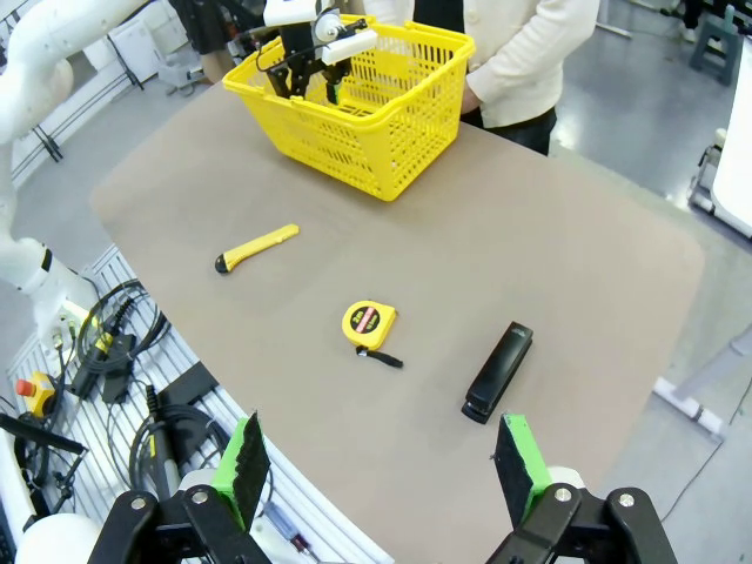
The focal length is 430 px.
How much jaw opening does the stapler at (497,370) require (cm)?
3.2cm
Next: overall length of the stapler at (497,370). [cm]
12.1cm
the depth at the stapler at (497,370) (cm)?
44.4cm
